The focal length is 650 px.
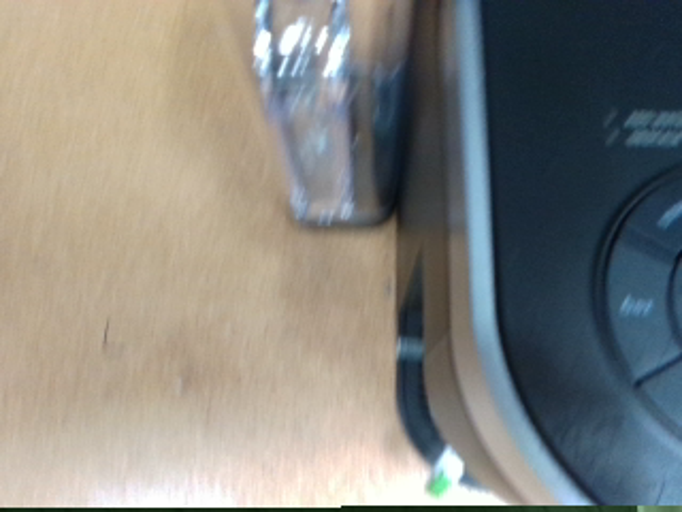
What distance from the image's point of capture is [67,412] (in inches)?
16.99

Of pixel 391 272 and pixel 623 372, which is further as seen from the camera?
pixel 391 272

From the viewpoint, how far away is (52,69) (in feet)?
1.654

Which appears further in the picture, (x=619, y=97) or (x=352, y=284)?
(x=352, y=284)

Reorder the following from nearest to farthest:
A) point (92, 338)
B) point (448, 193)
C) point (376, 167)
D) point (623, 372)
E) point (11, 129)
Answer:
point (623, 372)
point (448, 193)
point (376, 167)
point (92, 338)
point (11, 129)

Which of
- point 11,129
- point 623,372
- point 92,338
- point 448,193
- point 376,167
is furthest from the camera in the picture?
point 11,129

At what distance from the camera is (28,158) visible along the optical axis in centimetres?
48.2

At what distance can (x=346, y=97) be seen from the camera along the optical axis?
0.680ft

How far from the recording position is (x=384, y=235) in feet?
1.521

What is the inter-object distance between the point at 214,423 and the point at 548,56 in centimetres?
34.4

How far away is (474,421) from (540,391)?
3.5 cm

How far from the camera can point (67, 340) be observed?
17.49 inches

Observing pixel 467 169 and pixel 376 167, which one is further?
pixel 376 167

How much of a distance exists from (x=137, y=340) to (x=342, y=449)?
156 mm

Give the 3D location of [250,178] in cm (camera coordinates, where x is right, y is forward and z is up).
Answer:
(-7.4, 47.7, 5.6)

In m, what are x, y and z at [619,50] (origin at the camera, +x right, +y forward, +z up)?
(0.064, 0.156, 0.049)

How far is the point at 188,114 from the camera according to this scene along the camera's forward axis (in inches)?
19.37

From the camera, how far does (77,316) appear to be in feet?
1.471

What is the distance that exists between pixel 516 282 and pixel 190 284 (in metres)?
0.348

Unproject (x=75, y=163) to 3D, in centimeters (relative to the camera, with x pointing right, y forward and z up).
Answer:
(-20.2, 48.1, 6.7)

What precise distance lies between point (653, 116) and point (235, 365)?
34.1 centimetres

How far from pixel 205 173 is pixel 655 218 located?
1.249ft

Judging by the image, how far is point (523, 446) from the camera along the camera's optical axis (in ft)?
0.427
